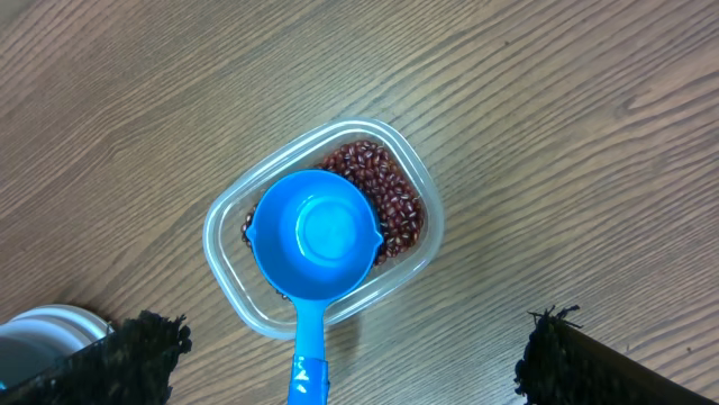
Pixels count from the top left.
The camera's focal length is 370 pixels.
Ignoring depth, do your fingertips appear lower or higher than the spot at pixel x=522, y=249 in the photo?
lower
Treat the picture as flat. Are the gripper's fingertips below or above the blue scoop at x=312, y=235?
below
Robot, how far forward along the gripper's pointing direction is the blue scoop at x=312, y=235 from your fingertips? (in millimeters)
164 mm
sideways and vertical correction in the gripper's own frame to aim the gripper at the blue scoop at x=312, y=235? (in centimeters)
3.3 cm left, then 6.5 cm down
